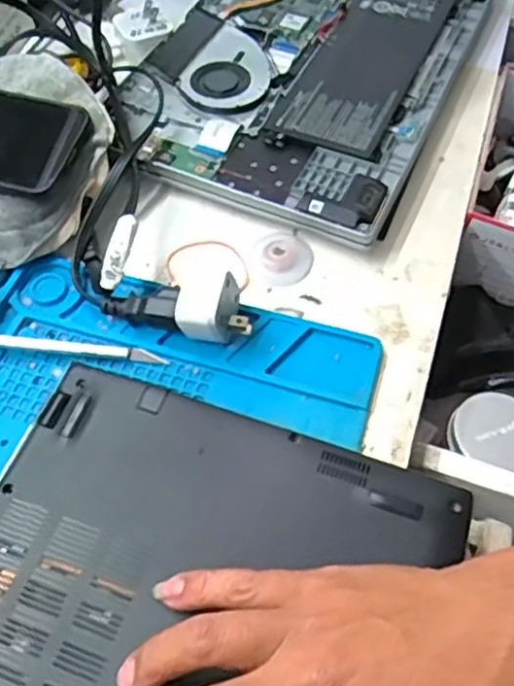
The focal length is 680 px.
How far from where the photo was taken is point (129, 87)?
1.784 ft

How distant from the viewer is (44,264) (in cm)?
46.5

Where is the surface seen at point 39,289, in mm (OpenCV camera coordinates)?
(-146, -36, 456)

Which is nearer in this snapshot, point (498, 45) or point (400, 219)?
point (400, 219)

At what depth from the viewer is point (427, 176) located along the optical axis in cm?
50.1

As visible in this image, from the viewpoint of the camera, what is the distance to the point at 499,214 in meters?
0.527

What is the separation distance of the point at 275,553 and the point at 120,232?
211 mm

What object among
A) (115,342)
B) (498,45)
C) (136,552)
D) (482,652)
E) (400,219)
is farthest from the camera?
(498,45)

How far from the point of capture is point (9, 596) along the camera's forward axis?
338 mm

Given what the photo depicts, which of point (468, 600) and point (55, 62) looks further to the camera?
point (55, 62)

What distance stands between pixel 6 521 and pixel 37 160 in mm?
232

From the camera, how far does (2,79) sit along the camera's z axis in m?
0.488

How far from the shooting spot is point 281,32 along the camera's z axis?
0.578 meters

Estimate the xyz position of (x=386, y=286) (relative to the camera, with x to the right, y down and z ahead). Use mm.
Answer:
(86, -38, 456)

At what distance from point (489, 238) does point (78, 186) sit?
0.297 metres

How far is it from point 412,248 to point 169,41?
0.293m

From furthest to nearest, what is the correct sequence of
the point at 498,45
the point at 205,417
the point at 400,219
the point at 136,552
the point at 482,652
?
the point at 498,45
the point at 400,219
the point at 205,417
the point at 136,552
the point at 482,652

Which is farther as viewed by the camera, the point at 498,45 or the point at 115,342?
the point at 498,45

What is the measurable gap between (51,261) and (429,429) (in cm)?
29.3

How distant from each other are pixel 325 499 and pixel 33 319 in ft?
0.726

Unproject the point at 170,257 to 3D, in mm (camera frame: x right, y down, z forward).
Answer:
(-60, -60, 472)

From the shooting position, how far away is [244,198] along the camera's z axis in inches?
18.57

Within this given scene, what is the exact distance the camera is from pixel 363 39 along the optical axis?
21.84 inches
